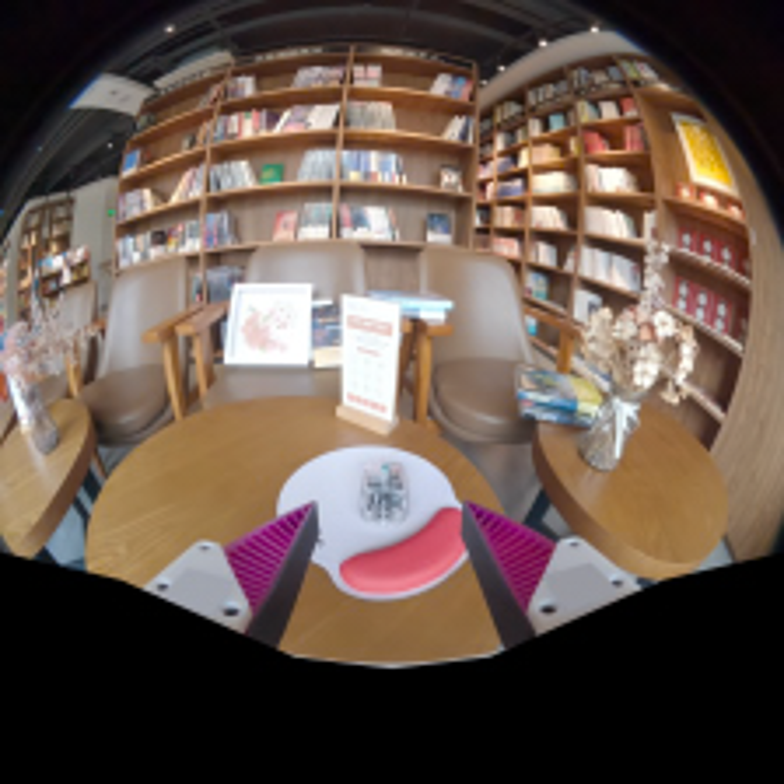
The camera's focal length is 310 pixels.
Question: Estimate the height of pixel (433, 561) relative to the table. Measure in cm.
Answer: Roughly 2.0cm

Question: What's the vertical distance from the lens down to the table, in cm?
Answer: Roughly 30.9cm

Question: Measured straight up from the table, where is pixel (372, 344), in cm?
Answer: Roughly 14.6cm

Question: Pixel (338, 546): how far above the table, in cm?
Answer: Roughly 0.0cm

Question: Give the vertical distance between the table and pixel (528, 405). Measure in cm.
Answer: Roughly 2.2cm

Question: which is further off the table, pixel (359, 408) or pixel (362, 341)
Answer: Pixel (362, 341)

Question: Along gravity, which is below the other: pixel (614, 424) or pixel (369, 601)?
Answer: Pixel (369, 601)

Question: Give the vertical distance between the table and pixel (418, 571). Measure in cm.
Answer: Roughly 2.0cm

